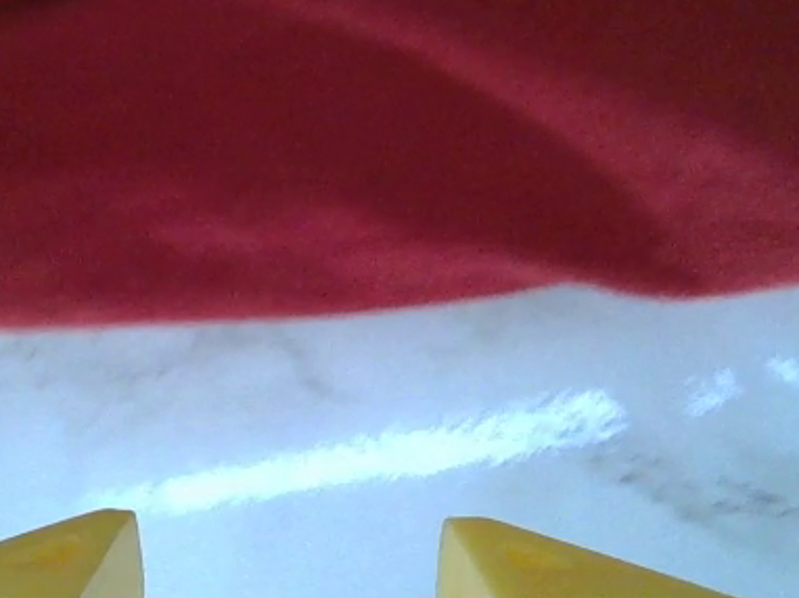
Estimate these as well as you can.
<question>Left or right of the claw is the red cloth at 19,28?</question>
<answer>Left</answer>
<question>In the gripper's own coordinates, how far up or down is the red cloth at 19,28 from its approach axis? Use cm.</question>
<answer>4.3 cm up</answer>
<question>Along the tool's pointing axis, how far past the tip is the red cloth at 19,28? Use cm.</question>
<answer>About 8.6 cm</answer>
